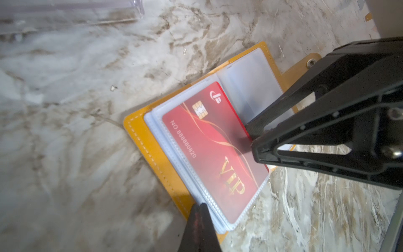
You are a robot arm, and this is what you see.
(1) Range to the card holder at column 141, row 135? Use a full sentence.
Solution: Relative to the camera, the card holder at column 141, row 135 sits at a depth of 8.9 centimeters.
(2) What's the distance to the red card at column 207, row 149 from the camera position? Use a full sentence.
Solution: Looking through the camera, the red card at column 207, row 149 is about 10.0 centimeters away.
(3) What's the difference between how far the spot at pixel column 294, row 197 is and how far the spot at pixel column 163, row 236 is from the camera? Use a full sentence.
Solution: Subtracting the depth of the spot at pixel column 163, row 236 from that of the spot at pixel column 294, row 197 gives 6.1 centimeters.
